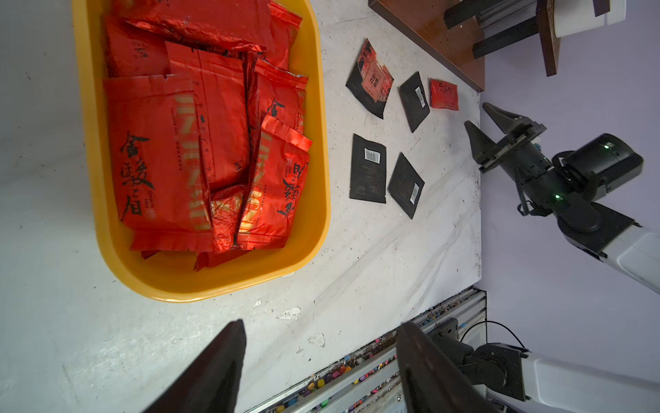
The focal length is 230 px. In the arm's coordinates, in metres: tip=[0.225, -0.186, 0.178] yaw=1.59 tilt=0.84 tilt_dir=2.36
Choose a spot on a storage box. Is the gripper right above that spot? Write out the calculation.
Storage box: at (161, 277)
Going straight down, the gripper lands at: (242, 285)
Error right in the picture ≈ -0.048 m
Error up in the picture ≈ 0.010 m
Picture right, in the arm's axes = (cos(yaw), sin(yaw)) = (cos(1.59), sin(1.59)) = (-0.019, 1.000)
Picture up, in the arm's axes = (-sin(yaw), cos(yaw)) = (-1.000, -0.019)
Move = error right × picture right + error up × picture up = -0.048 × (-0.019, 1.000) + 0.010 × (-1.000, -0.019) = (-0.009, -0.048) m
Target = tip + move = (0.225, -0.186) + (-0.009, -0.048) = (0.216, -0.234) m
Distance to move = √((-0.009)² + (-0.048)²) = 0.049 m
Lined up (within 0.02 m)? 0.049 ≥ 0.02, so no
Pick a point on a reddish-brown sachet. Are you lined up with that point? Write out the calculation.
Reddish-brown sachet: at (278, 179)
Going straight down, the gripper lands at: (242, 285)
Error right in the picture ≈ 0.035 m
Error up in the picture ≈ 0.079 m
Picture right, in the arm's axes = (cos(yaw), sin(yaw)) = (cos(1.59), sin(1.59)) = (-0.019, 1.000)
Picture up, in the arm's axes = (-sin(yaw), cos(yaw)) = (-1.000, -0.019)
Move = error right × picture right + error up × picture up = 0.035 × (-0.019, 1.000) + 0.079 × (-1.000, -0.019) = (-0.080, 0.033) m
Target = tip + move = (0.225, -0.186) + (-0.080, 0.033) = (0.145, -0.153) m
Distance to move = √((-0.080)² + 0.033²) = 0.087 m
Lined up (within 0.02 m)? 0.087 ≥ 0.02, so no
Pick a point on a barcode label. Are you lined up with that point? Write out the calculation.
Barcode label: at (372, 155)
Going straight down, the gripper lands at: (242, 285)
Error right in the picture ≈ 0.217 m
Error up in the picture ≈ 0.139 m
Picture right, in the arm's axes = (cos(yaw), sin(yaw)) = (cos(1.59), sin(1.59)) = (-0.019, 1.000)
Picture up, in the arm's axes = (-sin(yaw), cos(yaw)) = (-1.000, -0.019)
Move = error right × picture right + error up × picture up = 0.217 × (-0.019, 1.000) + 0.139 × (-1.000, -0.019) = (-0.143, 0.214) m
Target = tip + move = (0.225, -0.186) + (-0.143, 0.214) = (0.082, 0.028) m
Distance to move = √((-0.143)² + 0.214²) = 0.257 m
Lined up (within 0.02 m)? 0.257 ≥ 0.02, so no
